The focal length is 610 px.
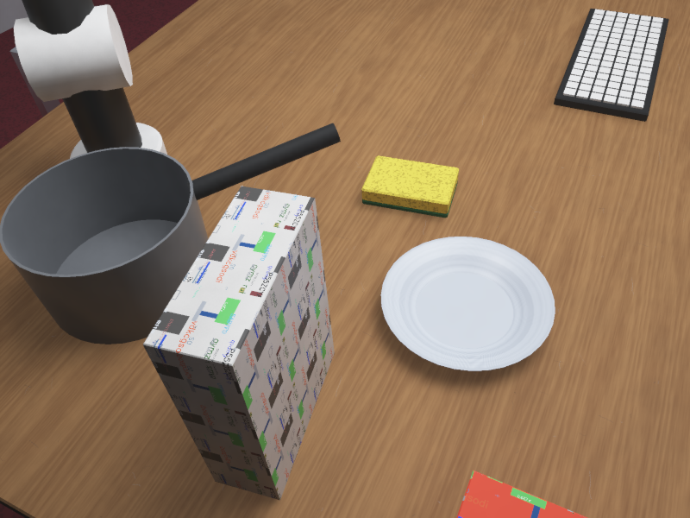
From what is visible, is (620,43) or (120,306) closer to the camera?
(120,306)

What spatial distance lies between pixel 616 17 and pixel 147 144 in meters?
0.814

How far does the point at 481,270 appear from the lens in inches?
27.21

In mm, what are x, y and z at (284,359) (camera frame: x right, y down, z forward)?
(-47, 78, 473)

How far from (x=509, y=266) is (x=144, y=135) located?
0.532m

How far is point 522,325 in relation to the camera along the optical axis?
2.079 ft

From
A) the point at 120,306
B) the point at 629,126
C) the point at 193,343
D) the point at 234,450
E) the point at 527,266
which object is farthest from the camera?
the point at 629,126

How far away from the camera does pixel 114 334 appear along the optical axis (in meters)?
0.646

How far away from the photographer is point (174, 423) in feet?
1.939

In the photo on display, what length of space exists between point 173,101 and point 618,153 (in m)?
0.675

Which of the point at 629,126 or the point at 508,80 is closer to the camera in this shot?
the point at 629,126

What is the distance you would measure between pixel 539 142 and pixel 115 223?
58.4 centimetres

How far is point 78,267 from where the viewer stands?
735mm

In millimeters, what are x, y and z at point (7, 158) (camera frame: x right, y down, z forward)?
(-500, -149, 901)

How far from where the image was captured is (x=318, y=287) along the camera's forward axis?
532mm

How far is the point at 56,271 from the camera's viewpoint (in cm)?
73.1

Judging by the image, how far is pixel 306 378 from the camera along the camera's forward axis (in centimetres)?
54.7
